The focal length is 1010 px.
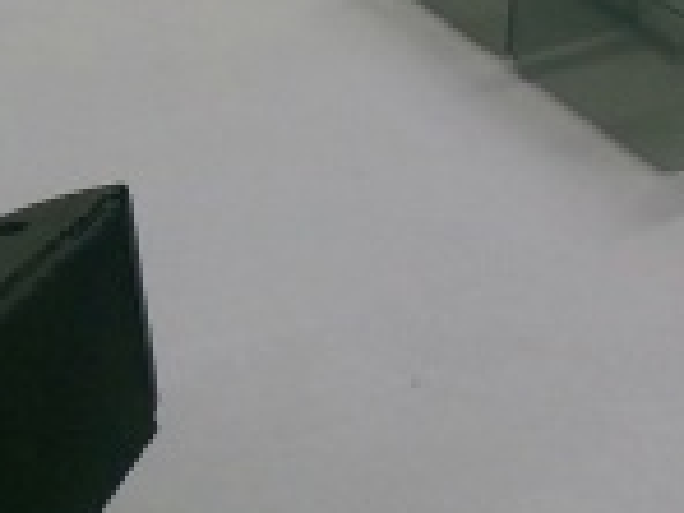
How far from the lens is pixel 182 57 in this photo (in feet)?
0.91

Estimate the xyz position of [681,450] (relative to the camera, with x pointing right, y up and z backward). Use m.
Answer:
(0.059, -0.034, -0.169)

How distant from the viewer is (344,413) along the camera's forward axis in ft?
0.58

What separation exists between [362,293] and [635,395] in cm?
5.7

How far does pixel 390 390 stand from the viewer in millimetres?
182

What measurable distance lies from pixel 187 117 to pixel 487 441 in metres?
0.12

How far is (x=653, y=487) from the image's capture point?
163 millimetres

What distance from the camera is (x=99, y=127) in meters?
0.25

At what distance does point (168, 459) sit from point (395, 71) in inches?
5.35

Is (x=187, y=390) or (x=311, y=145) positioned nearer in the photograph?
(x=187, y=390)

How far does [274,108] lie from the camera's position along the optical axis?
257mm

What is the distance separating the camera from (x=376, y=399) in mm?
180

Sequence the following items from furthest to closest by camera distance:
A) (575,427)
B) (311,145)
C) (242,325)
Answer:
(311,145) → (242,325) → (575,427)

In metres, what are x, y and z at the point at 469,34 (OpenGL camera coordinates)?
(0.037, 0.064, -0.284)

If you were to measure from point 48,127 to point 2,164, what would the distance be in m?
0.02

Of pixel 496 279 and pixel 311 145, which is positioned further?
pixel 311 145

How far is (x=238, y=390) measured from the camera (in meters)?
0.18

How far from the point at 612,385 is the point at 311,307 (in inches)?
2.34

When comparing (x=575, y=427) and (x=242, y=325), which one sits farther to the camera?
(x=242, y=325)

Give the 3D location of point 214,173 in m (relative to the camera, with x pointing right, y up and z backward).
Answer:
(-0.027, 0.019, -0.234)

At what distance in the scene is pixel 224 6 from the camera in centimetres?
30.1

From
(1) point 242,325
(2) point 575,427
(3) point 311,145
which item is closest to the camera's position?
(2) point 575,427

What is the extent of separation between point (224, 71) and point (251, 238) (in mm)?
71
